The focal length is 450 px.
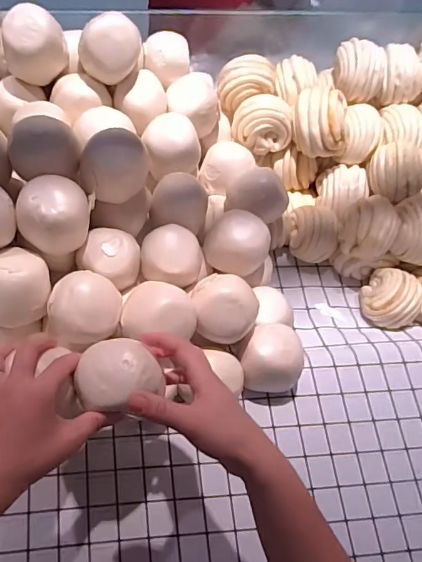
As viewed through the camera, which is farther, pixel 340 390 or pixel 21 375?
pixel 340 390

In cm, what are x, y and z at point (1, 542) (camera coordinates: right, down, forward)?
(-24.9, 31.2, 49.0)

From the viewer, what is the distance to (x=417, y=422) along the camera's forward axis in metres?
0.655

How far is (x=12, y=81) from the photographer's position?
2.153 feet

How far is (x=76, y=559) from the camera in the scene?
49.4 centimetres

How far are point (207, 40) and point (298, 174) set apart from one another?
16.44 inches

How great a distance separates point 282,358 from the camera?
58.0 cm

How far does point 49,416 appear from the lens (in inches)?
14.58

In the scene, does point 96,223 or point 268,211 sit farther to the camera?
point 268,211

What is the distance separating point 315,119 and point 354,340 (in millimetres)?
348

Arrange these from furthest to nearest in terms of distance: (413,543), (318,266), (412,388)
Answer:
(318,266)
(412,388)
(413,543)

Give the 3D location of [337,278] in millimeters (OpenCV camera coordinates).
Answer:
(213, -1, 811)

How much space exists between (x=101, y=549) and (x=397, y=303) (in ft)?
1.807

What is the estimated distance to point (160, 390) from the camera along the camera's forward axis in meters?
0.441

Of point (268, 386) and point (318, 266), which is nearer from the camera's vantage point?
point (268, 386)

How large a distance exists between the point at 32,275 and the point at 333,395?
43.8cm

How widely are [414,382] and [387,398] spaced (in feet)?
0.176

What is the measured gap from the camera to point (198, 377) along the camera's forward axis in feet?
1.339

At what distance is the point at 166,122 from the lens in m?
0.660

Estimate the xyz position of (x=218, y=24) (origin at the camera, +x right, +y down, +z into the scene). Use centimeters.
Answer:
(0.9, -53.8, 102.1)

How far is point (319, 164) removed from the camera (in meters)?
0.856

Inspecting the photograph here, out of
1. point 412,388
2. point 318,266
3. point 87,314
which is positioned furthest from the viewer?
point 318,266

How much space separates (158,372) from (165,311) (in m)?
0.090
